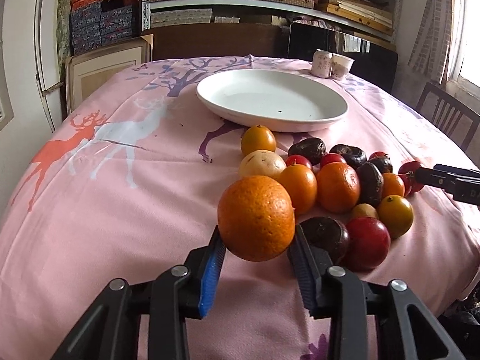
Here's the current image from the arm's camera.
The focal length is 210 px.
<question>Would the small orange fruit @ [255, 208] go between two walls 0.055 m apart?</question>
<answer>Yes</answer>
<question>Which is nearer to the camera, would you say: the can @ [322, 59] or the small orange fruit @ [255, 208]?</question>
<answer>small orange fruit</answer>
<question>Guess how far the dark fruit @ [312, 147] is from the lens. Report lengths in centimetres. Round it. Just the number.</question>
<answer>22</answer>
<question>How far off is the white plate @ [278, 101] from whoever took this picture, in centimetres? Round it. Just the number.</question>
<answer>36</answer>
